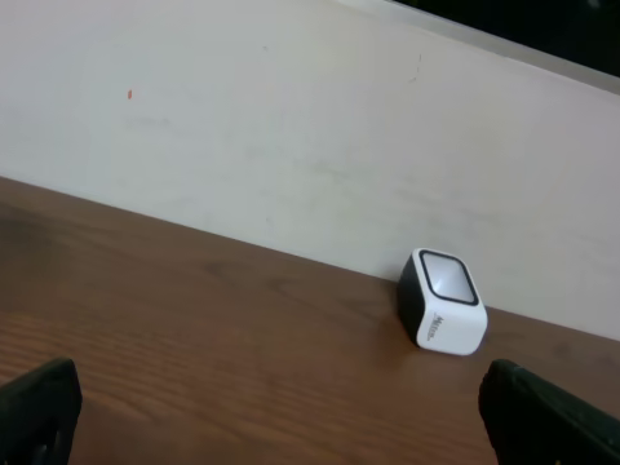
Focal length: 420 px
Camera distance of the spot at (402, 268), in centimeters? about 65.9 cm
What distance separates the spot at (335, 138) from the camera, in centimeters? about 56.9 cm
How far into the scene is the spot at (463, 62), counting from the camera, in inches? about 21.2 in
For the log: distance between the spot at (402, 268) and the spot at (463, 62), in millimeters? about 298 mm
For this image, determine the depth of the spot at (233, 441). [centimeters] about 32.3 cm
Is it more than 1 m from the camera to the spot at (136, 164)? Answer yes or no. no
